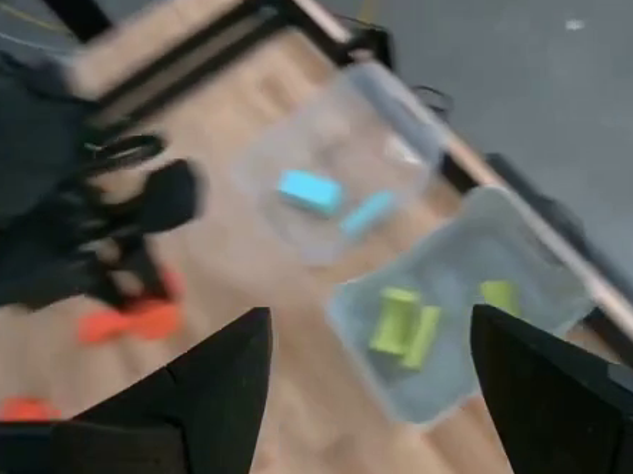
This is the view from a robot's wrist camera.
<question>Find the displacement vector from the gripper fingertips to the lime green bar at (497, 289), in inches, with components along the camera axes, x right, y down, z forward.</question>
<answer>(5.9, 0.9, 13.4)</answer>
